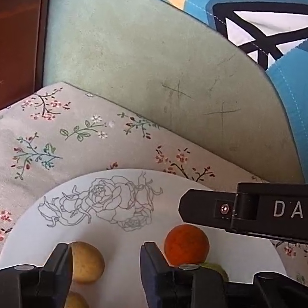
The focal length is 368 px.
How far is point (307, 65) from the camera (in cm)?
25.4
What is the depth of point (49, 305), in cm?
10.2
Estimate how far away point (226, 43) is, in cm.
28.5
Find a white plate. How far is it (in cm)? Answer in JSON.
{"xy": [34, 232], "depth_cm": 24.9}
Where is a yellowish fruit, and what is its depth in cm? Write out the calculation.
Location: (88, 260)
Endpoints: (86, 242), (89, 283)
Apparent span = sqrt((89 - 86)^2 + (283 - 242)^2) = 41 px
Actual span: about 2.6 cm
Depth = focal length * actual span / apparent span = 368 * 2.6 / 41 = 23.3 cm
